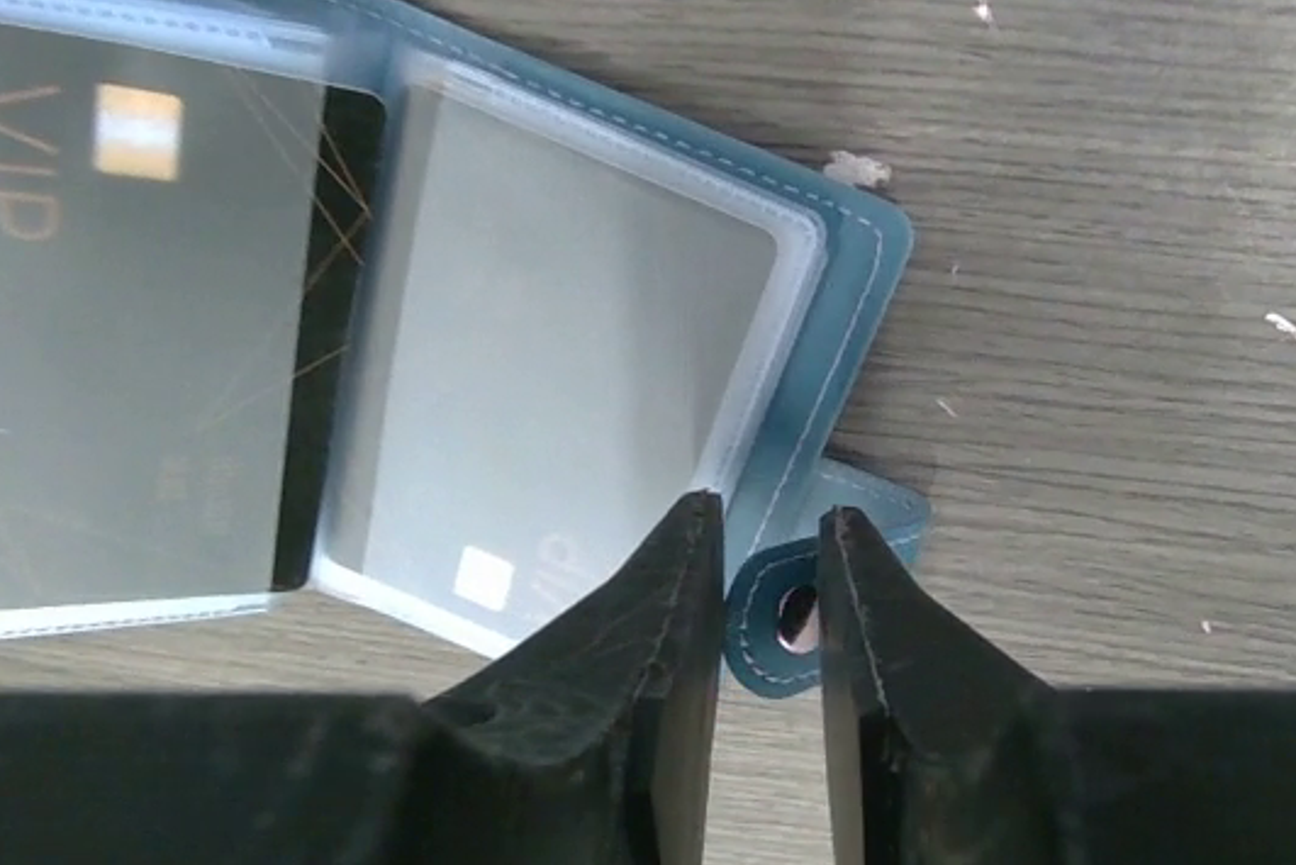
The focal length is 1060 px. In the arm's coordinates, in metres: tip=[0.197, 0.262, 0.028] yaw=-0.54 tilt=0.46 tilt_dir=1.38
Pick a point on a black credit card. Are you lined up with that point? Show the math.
Black credit card: at (113, 188)
Spot straight below the gripper: (768, 530)
Offset right in the image ≈ -0.077 m
Offset up in the image ≈ 0.049 m
Image right, in the arm's axes = (cos(yaw), sin(yaw)) = (cos(-0.54), sin(-0.54)) = (0.858, -0.514)
Image up, in the arm's axes = (-sin(yaw), cos(yaw)) = (0.514, 0.858)
Move = offset right × image right + offset up × image up = -0.077 × (0.858, -0.514) + 0.049 × (0.514, 0.858) = (-0.041, 0.082) m
Goal = tip + move = (0.197, 0.262) + (-0.041, 0.082) = (0.156, 0.344) m
Length of the move = √((-0.041)² + 0.082²) = 0.092 m
Lined up (within 0.02 m)? 0.092 ≥ 0.02, so no
